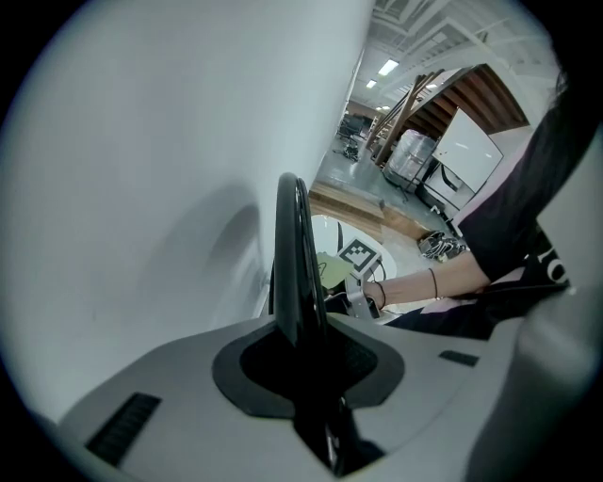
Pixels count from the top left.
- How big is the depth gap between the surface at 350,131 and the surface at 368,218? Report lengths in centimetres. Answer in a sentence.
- The range offset of the surface at 350,131 beyond the surface at 368,218 is 261 cm.
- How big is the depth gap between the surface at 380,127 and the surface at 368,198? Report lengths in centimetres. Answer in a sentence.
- The range offset of the surface at 380,127 beyond the surface at 368,198 is 161 cm.
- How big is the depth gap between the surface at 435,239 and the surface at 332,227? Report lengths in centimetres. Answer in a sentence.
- The range offset of the surface at 435,239 beyond the surface at 332,227 is 77 cm.
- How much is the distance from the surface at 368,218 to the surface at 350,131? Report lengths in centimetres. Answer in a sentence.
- The distance of the surface at 368,218 from the surface at 350,131 is about 479 cm.
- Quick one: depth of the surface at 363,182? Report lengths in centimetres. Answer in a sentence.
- The camera sees the surface at 363,182 at a depth of 206 cm.
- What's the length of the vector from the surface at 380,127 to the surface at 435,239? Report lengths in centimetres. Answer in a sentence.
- The 3D distance between the surface at 380,127 and the surface at 435,239 comes to 419 cm.
